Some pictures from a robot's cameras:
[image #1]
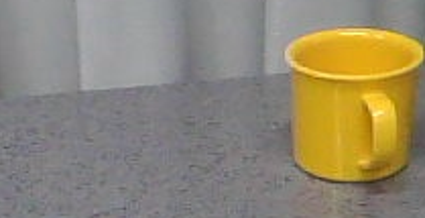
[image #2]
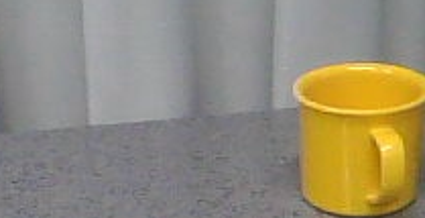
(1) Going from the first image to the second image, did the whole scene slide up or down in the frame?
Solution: Down.
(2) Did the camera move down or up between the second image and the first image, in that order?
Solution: Down.
